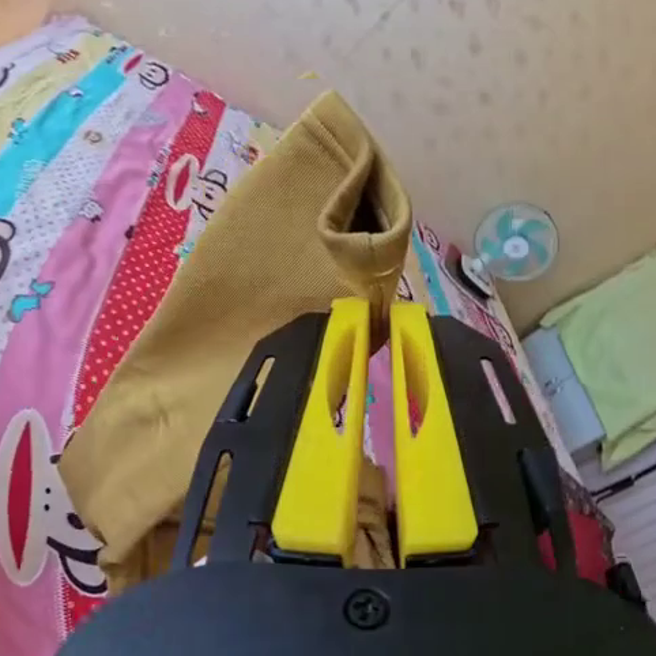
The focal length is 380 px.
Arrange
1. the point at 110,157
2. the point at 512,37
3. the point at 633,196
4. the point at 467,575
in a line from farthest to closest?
1. the point at 633,196
2. the point at 512,37
3. the point at 110,157
4. the point at 467,575

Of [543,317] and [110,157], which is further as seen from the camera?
[543,317]

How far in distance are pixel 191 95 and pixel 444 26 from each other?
910mm

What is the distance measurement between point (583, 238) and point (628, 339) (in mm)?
694

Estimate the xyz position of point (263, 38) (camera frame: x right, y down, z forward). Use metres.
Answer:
(-0.258, -0.979, 1.088)

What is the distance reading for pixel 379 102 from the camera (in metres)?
1.28

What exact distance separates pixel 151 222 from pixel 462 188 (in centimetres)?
133.7

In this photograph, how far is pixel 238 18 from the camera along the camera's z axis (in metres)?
1.03

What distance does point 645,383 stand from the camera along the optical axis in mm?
1695

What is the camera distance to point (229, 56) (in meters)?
1.13

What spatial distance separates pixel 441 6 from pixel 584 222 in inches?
54.08

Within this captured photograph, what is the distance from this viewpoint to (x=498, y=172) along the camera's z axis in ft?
4.94

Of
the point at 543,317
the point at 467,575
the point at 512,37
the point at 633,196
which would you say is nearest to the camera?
the point at 467,575

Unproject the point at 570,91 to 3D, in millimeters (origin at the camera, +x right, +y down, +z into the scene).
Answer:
(977, -984, 1185)

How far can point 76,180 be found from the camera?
2.182ft

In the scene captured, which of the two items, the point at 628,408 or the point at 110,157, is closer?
the point at 110,157

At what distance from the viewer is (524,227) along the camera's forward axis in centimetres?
141.3

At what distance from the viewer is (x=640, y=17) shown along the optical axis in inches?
34.29

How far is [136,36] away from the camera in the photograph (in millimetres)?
1023

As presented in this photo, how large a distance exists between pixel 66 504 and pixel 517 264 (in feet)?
5.48

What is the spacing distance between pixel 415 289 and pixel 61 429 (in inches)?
43.85

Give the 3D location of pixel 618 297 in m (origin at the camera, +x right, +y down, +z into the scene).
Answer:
(1.837, -0.179, 1.976)
